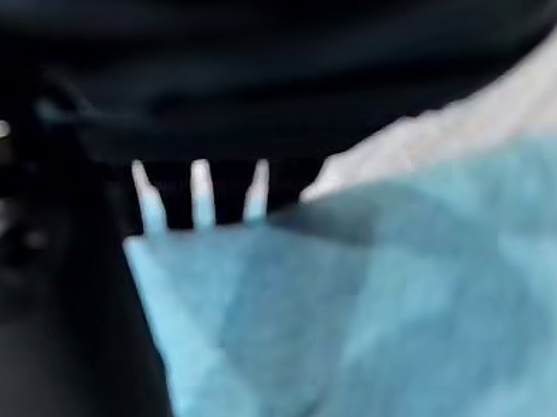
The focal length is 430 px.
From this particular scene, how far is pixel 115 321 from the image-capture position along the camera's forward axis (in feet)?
0.201

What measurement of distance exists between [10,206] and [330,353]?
0.116 m

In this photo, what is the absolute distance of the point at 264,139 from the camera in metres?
0.072

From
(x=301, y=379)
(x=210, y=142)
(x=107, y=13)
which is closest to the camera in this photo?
(x=107, y=13)

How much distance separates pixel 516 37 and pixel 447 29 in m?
0.012

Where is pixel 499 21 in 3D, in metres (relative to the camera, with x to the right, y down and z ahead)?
(0.027, -0.023, 0.059)

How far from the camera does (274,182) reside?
132mm

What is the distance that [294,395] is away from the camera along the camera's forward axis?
5.48 inches

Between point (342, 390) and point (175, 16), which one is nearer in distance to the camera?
point (175, 16)

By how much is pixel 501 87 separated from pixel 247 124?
25.5cm

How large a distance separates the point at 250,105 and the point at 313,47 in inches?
0.49

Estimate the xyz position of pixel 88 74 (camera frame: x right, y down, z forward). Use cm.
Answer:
(-2.4, -1.7, 5.2)

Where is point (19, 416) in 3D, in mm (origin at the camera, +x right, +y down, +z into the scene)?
(-36, 29, 53)

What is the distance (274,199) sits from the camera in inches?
5.46

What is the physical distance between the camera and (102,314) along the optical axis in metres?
0.059

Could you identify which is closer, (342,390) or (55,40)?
(55,40)

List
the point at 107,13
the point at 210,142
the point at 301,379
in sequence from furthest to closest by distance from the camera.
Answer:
the point at 301,379, the point at 210,142, the point at 107,13

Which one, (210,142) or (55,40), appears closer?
(55,40)

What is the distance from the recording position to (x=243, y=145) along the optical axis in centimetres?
7.3

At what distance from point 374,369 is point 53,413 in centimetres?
11.2

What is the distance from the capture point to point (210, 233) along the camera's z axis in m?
0.135

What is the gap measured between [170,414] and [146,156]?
4.8cm

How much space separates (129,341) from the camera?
0.211 feet
